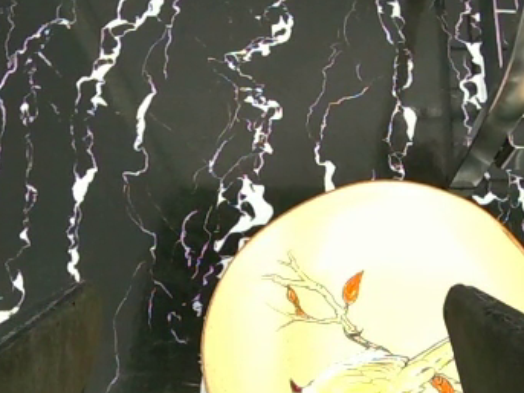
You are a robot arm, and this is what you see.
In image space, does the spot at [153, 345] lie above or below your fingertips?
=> below
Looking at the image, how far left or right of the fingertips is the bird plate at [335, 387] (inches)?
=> 1 inch to the right
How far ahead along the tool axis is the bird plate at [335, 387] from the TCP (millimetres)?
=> 65 millimetres
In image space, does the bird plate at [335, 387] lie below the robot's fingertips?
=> yes
